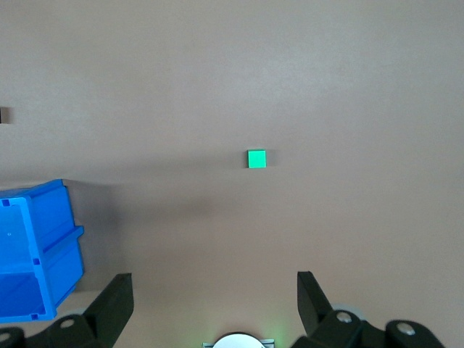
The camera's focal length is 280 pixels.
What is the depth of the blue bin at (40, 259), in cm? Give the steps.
Real size ≈ 26.2 cm
Opposite edges: (41, 185), (41, 319)
Size in pixels = 319 - 185 = 134 px
Distance = focal length * real size / size in pixels = 280 * 26.2 / 134 = 54.7 cm
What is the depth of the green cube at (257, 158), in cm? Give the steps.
Real size ≈ 3.8 cm
Opposite edges: (257, 149), (257, 167)
Size in pixels = 167 - 149 = 18 px
Distance = focal length * real size / size in pixels = 280 * 3.8 / 18 = 59.1 cm
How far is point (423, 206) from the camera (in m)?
0.624
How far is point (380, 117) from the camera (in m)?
0.584
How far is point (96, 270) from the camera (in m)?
0.681
